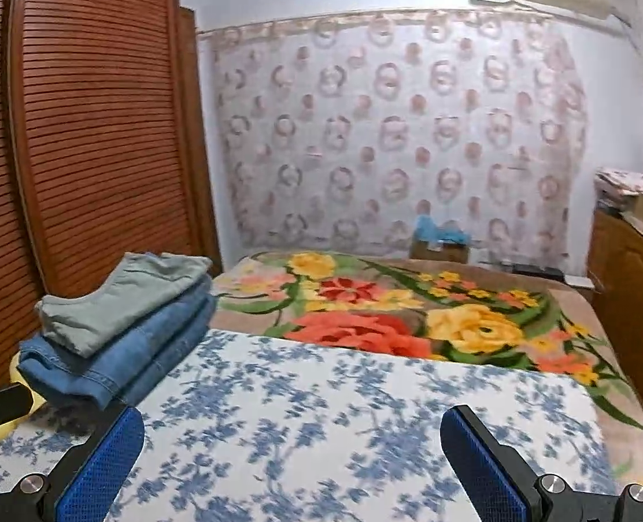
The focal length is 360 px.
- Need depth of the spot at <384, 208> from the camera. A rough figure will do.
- 211 cm.
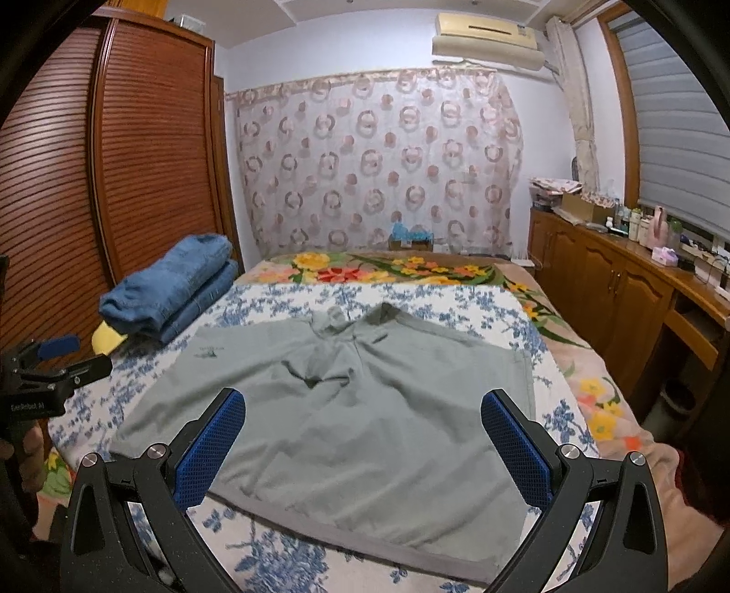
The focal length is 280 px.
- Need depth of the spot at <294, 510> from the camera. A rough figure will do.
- 17 cm.
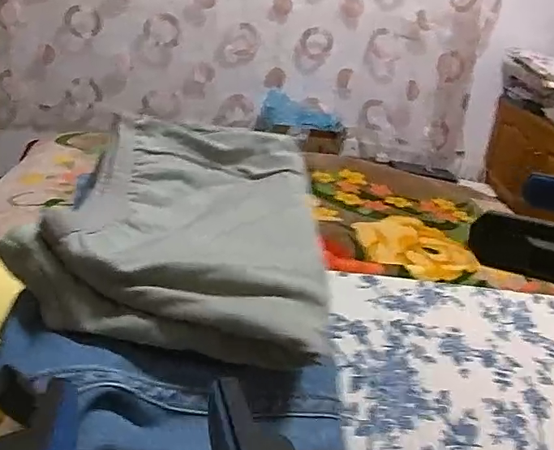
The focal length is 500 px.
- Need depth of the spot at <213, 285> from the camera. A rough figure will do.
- 21 cm.
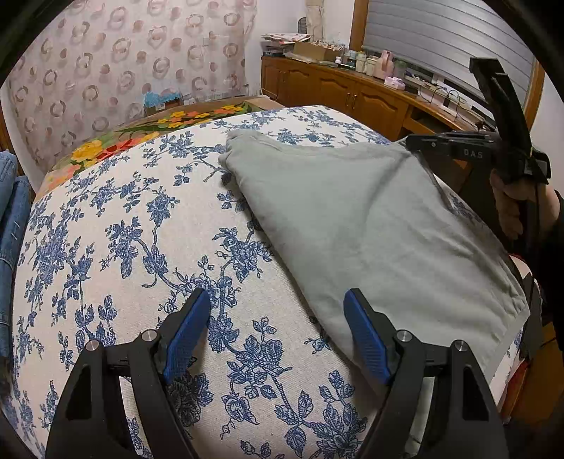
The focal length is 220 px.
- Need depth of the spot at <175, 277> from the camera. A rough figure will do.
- 13 cm.
